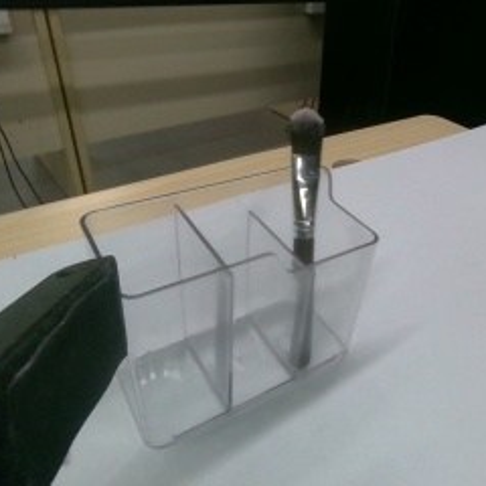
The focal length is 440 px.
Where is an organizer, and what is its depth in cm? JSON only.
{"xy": [223, 298], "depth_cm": 17.7}
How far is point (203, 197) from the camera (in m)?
0.217
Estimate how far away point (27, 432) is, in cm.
6.1
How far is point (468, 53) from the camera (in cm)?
119.6
